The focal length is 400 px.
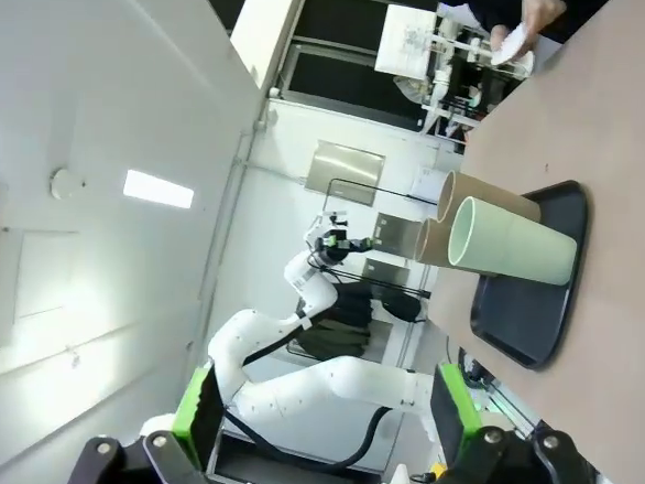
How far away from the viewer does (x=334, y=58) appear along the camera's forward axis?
15.503ft

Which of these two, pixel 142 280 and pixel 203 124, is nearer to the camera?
pixel 142 280

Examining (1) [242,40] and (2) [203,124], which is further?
(1) [242,40]

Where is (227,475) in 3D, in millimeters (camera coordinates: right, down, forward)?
(-1275, 3109, 4605)

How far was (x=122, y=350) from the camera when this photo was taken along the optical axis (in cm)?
268.2

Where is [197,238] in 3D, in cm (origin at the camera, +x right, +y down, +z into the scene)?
(-125.6, -3.9, 389.0)

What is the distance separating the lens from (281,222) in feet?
15.062

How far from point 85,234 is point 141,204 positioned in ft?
2.084

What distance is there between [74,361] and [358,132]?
3767 millimetres

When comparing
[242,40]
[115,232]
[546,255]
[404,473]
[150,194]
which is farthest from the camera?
[242,40]

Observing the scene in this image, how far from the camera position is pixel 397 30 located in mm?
2987

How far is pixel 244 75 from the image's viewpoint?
3.846m

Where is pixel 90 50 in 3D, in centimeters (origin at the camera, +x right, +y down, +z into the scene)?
(-115.4, -97.5, 160.9)

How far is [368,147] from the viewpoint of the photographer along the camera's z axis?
14.936ft

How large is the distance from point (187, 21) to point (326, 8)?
2.791 m

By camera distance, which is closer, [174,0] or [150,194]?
[174,0]

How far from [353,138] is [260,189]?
124.9 cm

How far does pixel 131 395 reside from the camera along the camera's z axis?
9.748 ft

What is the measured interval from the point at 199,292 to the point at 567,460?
4456 mm

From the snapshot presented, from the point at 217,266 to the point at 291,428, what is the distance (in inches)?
80.38

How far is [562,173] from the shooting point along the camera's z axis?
52.6 cm

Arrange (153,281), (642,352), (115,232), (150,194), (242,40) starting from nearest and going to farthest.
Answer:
(642,352) < (115,232) < (150,194) < (153,281) < (242,40)

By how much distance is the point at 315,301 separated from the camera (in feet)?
3.759
